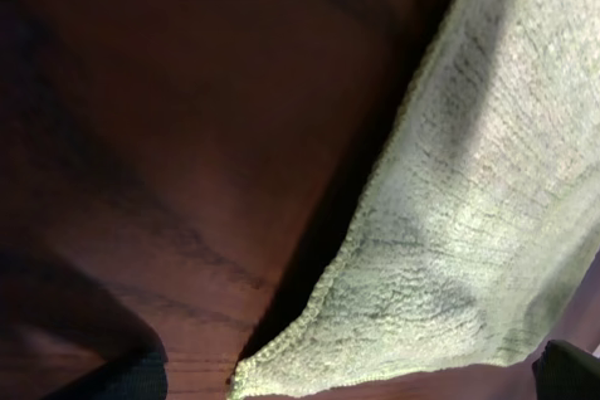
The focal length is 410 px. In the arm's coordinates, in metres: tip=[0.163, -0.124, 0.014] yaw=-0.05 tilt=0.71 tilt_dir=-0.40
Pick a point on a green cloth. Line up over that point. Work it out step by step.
Green cloth: at (564, 78)
Going straight down, the gripper lands at: (300, 318)
Error right in the image ~ 0.126 m
Error up in the image ~ 0.032 m
Image right, in the arm's axes = (cos(yaw), sin(yaw)) = (cos(-0.05), sin(-0.05)) = (0.999, -0.050)
Image up, in the arm's axes = (-sin(yaw), cos(yaw)) = (0.050, 0.999)
Move = error right * image right + error up * image up = 0.126 * (0.999, -0.050) + 0.032 * (0.050, 0.999) = (0.127, 0.026) m
Goal = tip + move = (0.163, -0.124) + (0.127, 0.026) = (0.290, -0.098) m
Distance to move = sqrt(0.127**2 + 0.026**2) = 0.130 m
Lined up before the move (within 0.02 m)? 0.130 >= 0.02, so no
